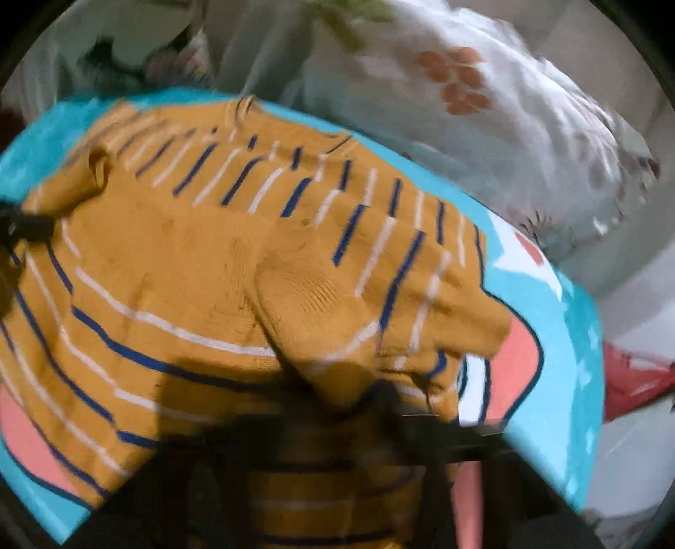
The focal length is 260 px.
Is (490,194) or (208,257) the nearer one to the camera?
(208,257)

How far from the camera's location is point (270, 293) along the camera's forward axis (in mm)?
106

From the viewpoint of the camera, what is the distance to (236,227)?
0.391ft

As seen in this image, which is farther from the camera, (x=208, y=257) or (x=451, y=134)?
(x=451, y=134)

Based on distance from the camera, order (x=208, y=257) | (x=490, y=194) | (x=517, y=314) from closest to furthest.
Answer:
(x=208, y=257), (x=517, y=314), (x=490, y=194)

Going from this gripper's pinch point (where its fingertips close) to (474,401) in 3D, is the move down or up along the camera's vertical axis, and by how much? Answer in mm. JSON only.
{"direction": "down", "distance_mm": 35}

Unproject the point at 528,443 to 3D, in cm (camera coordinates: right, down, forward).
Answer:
(15.0, 11.7, 13.1)

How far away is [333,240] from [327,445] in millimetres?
92

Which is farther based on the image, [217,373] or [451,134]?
[451,134]

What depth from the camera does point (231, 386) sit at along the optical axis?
9.4cm

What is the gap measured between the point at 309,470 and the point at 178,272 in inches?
3.99

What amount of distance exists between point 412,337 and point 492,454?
0.064 m

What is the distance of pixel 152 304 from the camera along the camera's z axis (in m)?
0.094

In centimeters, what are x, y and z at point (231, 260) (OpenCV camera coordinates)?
(-4.7, -1.4, 11.2)

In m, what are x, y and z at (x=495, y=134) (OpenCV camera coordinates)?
(0.175, -0.168, 0.203)

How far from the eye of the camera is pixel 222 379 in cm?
9.4

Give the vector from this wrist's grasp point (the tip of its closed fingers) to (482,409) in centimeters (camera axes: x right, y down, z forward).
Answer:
(9.7, 4.2, 0.7)

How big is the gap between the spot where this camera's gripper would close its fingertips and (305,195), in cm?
9.0

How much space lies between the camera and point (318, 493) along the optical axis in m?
0.078

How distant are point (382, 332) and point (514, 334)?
13.8 centimetres

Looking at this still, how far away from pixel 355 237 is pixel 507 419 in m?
0.164

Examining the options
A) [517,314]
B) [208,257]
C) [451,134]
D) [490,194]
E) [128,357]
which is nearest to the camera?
[128,357]

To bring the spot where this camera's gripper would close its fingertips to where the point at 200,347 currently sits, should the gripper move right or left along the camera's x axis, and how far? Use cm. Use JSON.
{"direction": "left", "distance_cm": 5.6}

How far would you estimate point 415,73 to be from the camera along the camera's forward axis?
0.183 m

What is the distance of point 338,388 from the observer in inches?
3.71

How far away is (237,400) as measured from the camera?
0.092m
